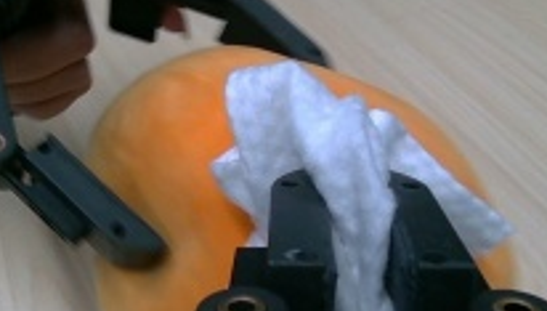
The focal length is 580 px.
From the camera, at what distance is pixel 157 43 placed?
1.161ft

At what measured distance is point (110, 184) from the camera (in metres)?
0.14

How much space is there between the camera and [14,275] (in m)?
0.23

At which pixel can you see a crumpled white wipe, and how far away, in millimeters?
(309, 134), 97 millimeters

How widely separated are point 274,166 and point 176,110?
0.128ft

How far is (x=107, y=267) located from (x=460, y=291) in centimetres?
9.0

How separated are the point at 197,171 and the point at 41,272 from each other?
150 millimetres

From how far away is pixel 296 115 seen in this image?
103 mm

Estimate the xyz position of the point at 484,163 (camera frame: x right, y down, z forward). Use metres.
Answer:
(0.108, 0.004, 0.293)

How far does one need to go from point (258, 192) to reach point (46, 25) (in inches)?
5.09

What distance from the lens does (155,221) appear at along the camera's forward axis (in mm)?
124

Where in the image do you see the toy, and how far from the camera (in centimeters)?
(163, 160), 12.5 centimeters

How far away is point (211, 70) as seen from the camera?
0.14 meters

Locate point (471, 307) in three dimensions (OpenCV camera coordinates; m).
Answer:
(0.023, 0.018, 0.067)

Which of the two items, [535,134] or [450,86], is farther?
[450,86]

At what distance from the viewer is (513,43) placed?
0.38 metres

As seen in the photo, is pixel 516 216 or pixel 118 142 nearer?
pixel 118 142

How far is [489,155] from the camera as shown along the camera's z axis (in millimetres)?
298
